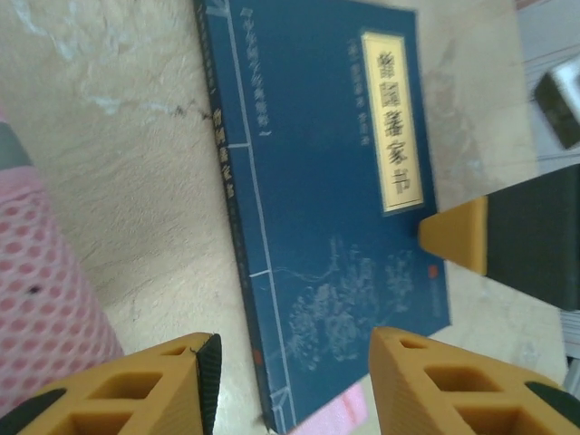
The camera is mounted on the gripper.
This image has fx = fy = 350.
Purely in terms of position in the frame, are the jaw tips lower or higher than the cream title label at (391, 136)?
Lower.
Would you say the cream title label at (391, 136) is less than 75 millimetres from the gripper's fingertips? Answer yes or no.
No.
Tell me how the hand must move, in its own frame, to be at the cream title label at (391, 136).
Right 53 millimetres / up 28 millimetres / forward 116 millimetres.
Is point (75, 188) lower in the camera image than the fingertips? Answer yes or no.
No.
